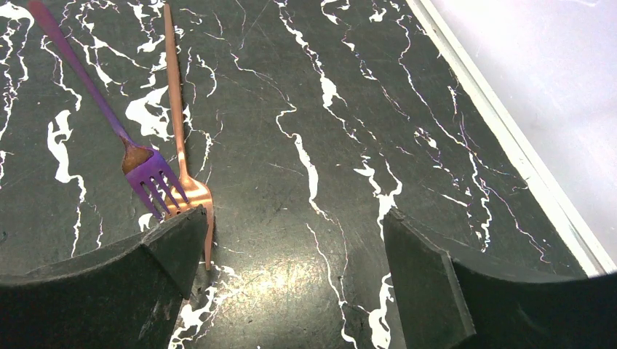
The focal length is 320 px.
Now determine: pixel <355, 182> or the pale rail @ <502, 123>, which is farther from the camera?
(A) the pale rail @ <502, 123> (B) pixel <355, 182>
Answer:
(A) the pale rail @ <502, 123>
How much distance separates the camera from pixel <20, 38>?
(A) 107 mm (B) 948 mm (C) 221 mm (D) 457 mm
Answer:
(C) 221 mm
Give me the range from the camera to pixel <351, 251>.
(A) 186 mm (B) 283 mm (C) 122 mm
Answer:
(A) 186 mm
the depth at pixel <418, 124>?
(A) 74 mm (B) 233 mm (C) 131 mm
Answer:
(B) 233 mm
